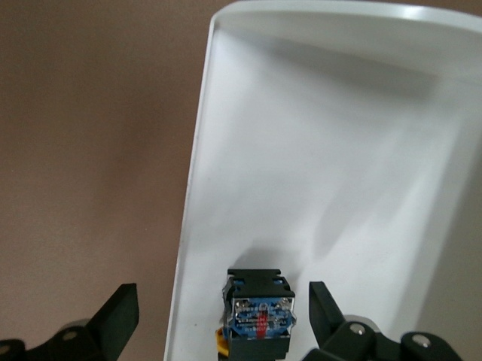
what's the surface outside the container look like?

plain brown surface

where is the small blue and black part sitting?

It's in the white container, near the gripper's right finger.

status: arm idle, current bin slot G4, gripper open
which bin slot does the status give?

The status gives bin slot G4.

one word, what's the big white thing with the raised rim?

tray

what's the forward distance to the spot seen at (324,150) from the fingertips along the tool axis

0.008 metres.

